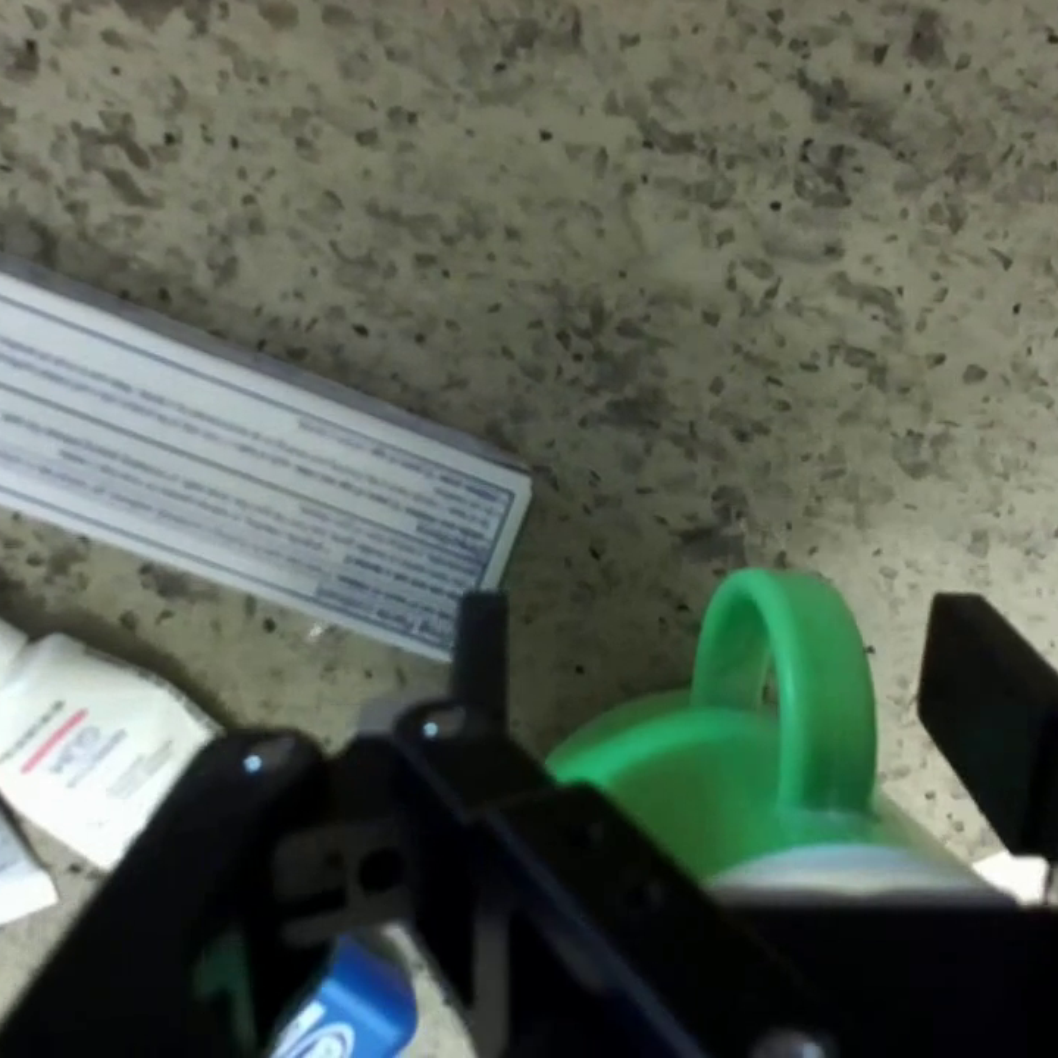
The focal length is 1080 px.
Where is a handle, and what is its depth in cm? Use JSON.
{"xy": [781, 622], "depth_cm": 15.3}
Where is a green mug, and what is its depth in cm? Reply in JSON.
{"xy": [741, 783], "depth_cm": 15.1}
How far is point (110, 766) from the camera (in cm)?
19.9
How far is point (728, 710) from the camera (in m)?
0.176
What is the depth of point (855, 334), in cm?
20.7
